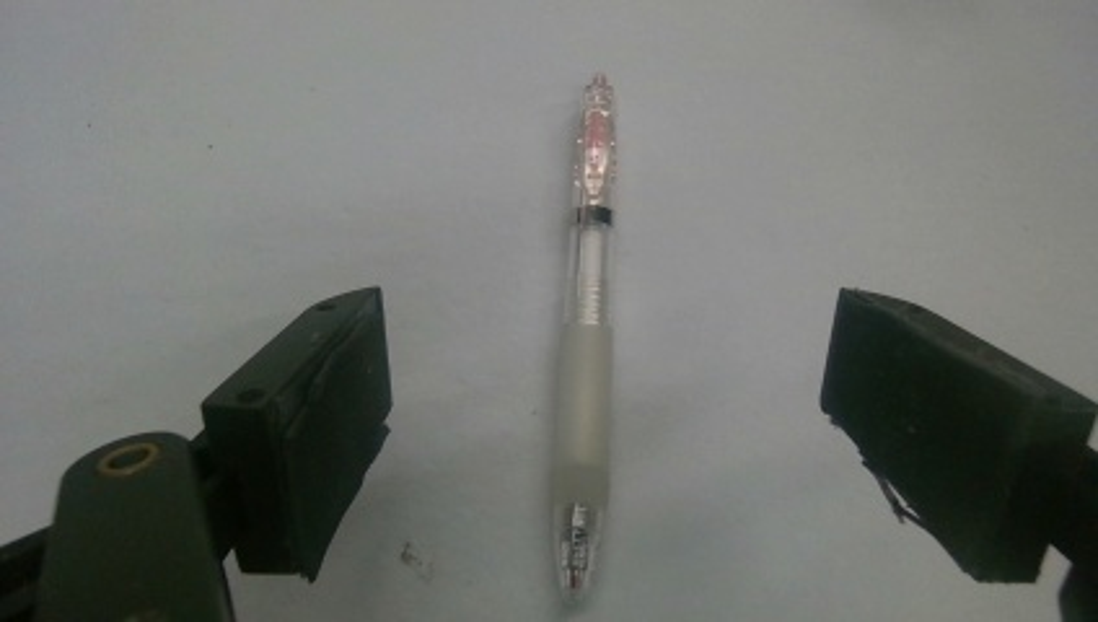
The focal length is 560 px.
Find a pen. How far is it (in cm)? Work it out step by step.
Pixel: (586, 351)
Opposite edges: (561, 342), (612, 344)
Size in pixels = sqrt((612 - 561)^2 + (344 - 342)^2) = 51 px
Real size: about 1.2 cm
Depth = focal length * real size / size in pixels = 560 * 1.2 / 51 = 13.2 cm
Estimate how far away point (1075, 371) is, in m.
0.162
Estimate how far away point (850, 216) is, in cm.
18.0
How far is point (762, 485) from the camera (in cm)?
12.6
